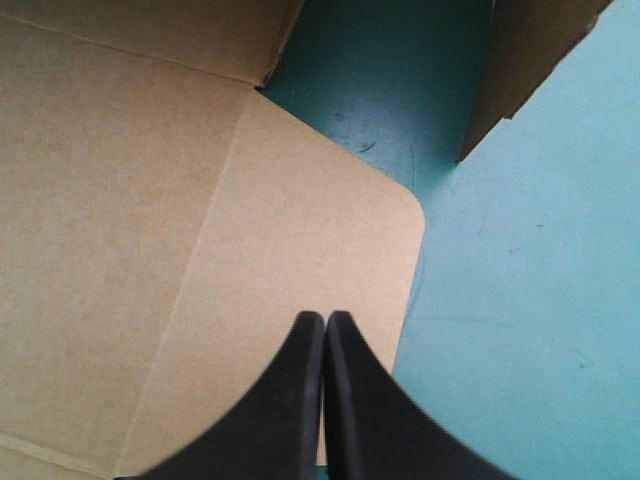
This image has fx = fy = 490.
[INFO] the surface at (65, 15) depth estimate (cm): 24.3
[INFO] viewer distance to the surface at (275, 276) (cm): 21.9
[INFO] Euclidean distance the surface at (153, 302) to the surface at (117, 214) (cm): 4.3
[INFO] measured depth of the surface at (117, 214) (cm): 22.1
[INFO] true distance the surface at (624, 174) to the surface at (275, 276) (cm): 17.3
[INFO] range to the surface at (153, 302) (cm): 21.3
[INFO] shallower of the surface at (624, 174) and the surface at (106, 399): surface at (106, 399)
[INFO] camera range to the surface at (185, 182) (cm): 22.7
